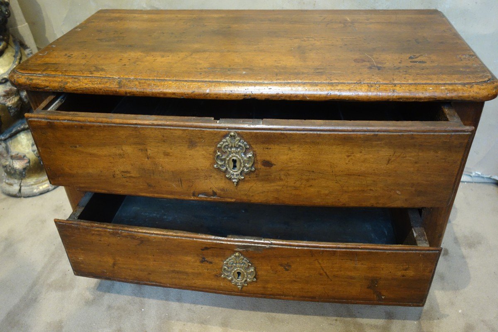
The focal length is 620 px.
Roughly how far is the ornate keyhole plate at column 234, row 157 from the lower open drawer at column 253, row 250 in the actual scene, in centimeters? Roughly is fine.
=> 23 cm or so.
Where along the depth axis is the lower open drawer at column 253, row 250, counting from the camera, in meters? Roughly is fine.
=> Close to 1.41 m.
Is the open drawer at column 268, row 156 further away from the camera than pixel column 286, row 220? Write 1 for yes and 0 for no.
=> 0
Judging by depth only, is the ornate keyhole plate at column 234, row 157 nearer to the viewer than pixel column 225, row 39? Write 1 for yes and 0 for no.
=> 1
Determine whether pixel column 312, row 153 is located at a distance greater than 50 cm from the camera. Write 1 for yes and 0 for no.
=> 1
